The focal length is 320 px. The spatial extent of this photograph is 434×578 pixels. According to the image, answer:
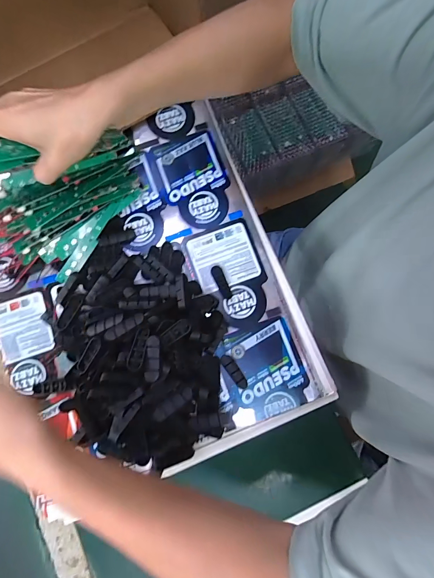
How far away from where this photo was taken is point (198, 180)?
0.456 metres

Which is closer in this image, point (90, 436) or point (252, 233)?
point (90, 436)

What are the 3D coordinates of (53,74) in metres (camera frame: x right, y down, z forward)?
(-0.263, -0.345, 0.511)

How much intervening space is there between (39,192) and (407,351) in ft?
1.509

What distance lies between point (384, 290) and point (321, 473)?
24.9 cm

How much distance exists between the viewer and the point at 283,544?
0.249 metres

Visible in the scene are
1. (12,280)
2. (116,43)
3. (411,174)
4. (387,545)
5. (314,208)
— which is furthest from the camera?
(314,208)

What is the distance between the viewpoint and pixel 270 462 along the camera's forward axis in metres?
0.423

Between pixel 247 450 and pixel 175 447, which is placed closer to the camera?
pixel 175 447

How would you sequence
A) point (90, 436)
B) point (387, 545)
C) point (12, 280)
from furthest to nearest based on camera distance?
1. point (12, 280)
2. point (90, 436)
3. point (387, 545)

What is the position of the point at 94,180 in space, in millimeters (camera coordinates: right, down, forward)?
(-163, -145, 422)

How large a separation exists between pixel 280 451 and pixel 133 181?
423mm

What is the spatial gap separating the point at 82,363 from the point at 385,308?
0.351m

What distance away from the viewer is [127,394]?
353 mm

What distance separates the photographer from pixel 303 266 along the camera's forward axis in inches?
22.04

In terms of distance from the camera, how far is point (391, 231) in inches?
13.41

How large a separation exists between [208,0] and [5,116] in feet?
2.547

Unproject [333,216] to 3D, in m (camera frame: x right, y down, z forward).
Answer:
(0.164, -0.102, 0.446)

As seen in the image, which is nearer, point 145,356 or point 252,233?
point 145,356

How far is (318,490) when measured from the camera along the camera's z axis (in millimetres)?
401

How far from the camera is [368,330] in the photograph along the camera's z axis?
37.4 cm

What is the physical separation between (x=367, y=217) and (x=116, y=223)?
323 millimetres

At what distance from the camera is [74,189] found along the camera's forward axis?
413 mm
